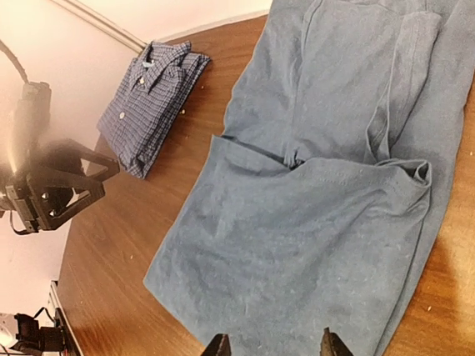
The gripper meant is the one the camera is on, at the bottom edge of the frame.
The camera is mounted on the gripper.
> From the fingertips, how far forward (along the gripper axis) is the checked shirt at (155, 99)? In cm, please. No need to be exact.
~39 centimetres
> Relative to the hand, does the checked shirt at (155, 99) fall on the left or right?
left
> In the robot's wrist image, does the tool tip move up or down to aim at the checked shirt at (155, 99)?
up
